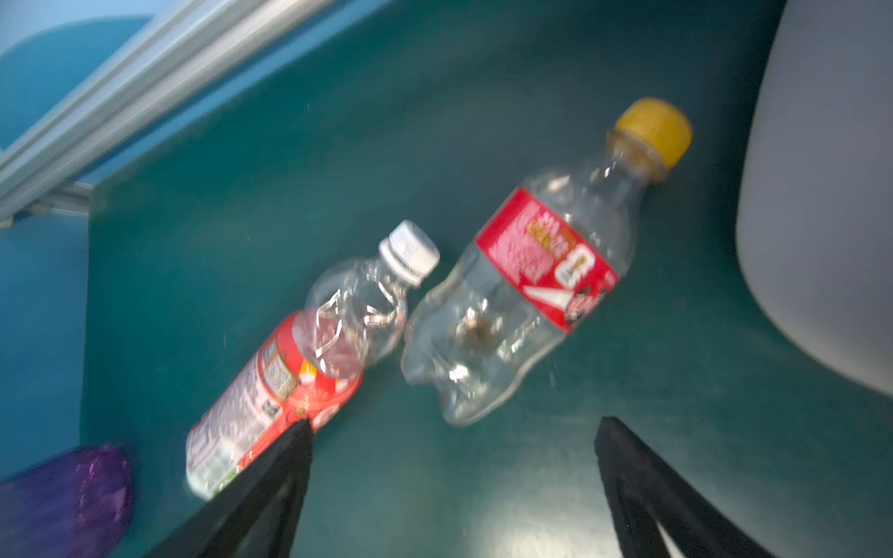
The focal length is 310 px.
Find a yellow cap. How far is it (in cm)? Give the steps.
Pixel: (659, 130)
Opposite edges: (630, 106), (686, 150)
Span in pixels = sqrt((686 - 630)^2 + (150 - 106)^2) = 71 px
True span: about 2.8 cm
Depth = focal length * true span / span in pixels = 310 * 2.8 / 71 = 12.2 cm
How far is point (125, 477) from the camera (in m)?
0.318
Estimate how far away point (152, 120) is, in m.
0.278
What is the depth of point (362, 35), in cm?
25.4
